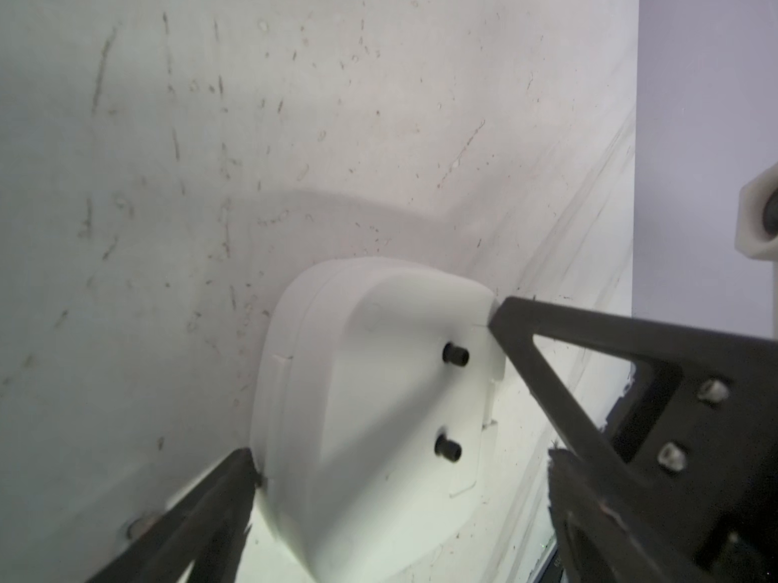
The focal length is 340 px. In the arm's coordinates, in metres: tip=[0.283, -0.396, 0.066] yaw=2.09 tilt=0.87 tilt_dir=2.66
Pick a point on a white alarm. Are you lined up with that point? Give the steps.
White alarm: pixel (374, 398)
Where the gripper would land if lowered straight down: (384, 456)
Gap right in the picture ≈ -0.004 m
Gap up in the picture ≈ 0.017 m
Picture right, in the arm's axes = (cos(yaw), sin(yaw)) = (cos(2.09), sin(2.09)) = (-0.496, 0.868)
Picture up, in the arm's axes = (-sin(yaw), cos(yaw)) = (-0.868, -0.496)
Move = gap right × picture right + gap up × picture up = -0.004 × (-0.496, 0.868) + 0.017 × (-0.868, -0.496) = (-0.013, -0.012) m
Target = tip + move = (0.283, -0.396) + (-0.013, -0.012) = (0.270, -0.408) m
Distance to move = √((-0.013)² + (-0.012)²) = 0.018 m
Lined up (within 0.02 m)? 0.018 < 0.02, so yes
